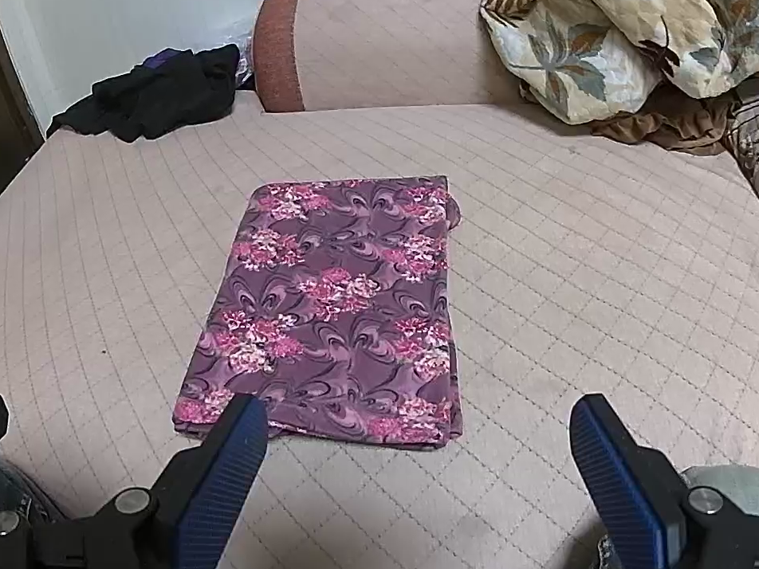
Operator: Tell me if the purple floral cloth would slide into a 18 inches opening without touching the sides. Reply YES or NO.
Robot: YES
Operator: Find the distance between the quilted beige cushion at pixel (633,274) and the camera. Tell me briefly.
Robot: 18.5 inches, roughly.
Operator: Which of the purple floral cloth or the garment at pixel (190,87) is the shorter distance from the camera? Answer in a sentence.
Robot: I'd say the purple floral cloth.
